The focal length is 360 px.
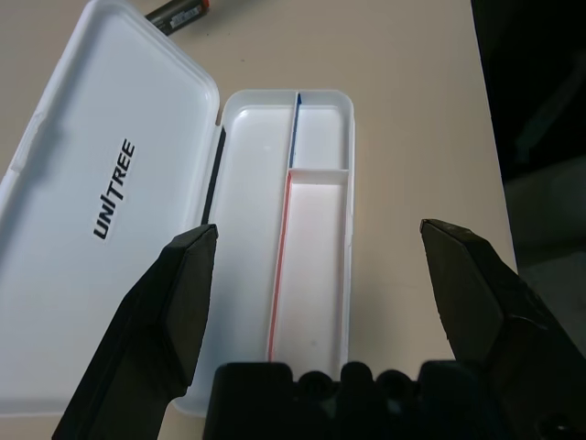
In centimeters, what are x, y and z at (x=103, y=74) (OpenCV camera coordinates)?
(-9.4, -7.2, 17.5)

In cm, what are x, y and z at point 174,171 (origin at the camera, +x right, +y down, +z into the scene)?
(-7.0, -2.9, 20.8)

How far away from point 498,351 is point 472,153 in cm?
18.5

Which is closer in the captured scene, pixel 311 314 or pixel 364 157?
pixel 311 314

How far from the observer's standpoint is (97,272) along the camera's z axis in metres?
0.160

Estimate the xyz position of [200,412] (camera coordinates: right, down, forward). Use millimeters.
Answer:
(-46, 93, 174)

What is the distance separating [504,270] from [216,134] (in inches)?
7.66

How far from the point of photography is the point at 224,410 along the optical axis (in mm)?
59

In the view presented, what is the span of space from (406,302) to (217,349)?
10.3cm

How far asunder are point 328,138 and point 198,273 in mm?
161

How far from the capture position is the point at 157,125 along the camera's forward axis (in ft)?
0.660

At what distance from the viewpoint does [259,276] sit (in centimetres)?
20.2

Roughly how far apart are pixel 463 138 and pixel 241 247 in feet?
0.528

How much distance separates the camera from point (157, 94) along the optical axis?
7.98 inches

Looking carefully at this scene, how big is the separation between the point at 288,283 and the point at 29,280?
0.117m

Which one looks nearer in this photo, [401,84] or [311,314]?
[311,314]

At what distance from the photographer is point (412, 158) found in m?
0.233

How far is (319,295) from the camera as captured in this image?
196 mm

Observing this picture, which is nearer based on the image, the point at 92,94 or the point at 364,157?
the point at 92,94

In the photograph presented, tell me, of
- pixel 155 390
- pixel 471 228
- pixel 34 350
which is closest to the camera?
pixel 155 390

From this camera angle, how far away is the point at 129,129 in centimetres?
18.5

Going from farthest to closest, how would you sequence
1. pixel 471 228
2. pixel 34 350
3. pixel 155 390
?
pixel 471 228 → pixel 34 350 → pixel 155 390

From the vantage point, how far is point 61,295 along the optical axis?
0.146m
